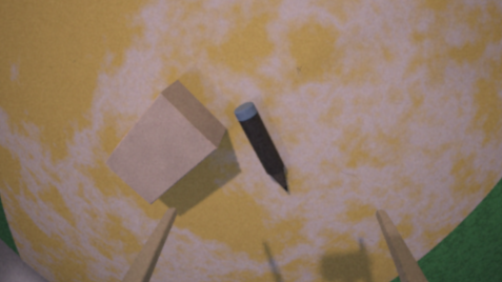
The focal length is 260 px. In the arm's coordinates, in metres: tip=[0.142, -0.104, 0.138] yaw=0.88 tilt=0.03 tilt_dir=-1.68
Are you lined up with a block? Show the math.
Block: at (165, 142)
Going straight down, the gripper lands at: (280, 119)
Offset right in the picture: about -0.083 m
Offset up in the picture: about -0.004 m
Picture right, in the arm's axes = (cos(yaw), sin(yaw)) = (cos(0.88), sin(0.88)) = (0.637, 0.771)
Picture up, in the arm's axes = (-sin(yaw), cos(yaw)) = (-0.771, 0.637)
Move = offset right * picture right + offset up * picture up = -0.083 * (0.637, 0.771) + (-0.004) * (-0.771, 0.637) = (-0.050, -0.067) m
New position = tip + move = (0.142, -0.104) + (-0.050, -0.067) = (0.092, -0.171) m
Distance to move = sqrt((-0.050)^2 + (-0.067)^2) = 0.084 m
Lined up (within 0.02 m)? 0.084 >= 0.02, so no
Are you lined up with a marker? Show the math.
Marker: at (261, 141)
Going straight down, the gripper lands at: (280, 119)
Offset right in the picture: about -0.015 m
Offset up in the picture: about -0.011 m
Picture right, in the arm's axes = (cos(yaw), sin(yaw)) = (cos(0.88), sin(0.88)) = (0.637, 0.771)
Picture up, in the arm's axes = (-sin(yaw), cos(yaw)) = (-0.771, 0.637)
Move = offset right * picture right + offset up * picture up = -0.015 * (0.637, 0.771) + (-0.011) * (-0.771, 0.637) = (-0.001, -0.019) m
New position = tip + move = (0.142, -0.104) + (-0.001, -0.019) = (0.141, -0.123) m
Distance to move = sqrt((-0.001)^2 + (-0.019)^2) = 0.019 m
Lined up (within 0.02 m)? 0.019 < 0.02, so yes
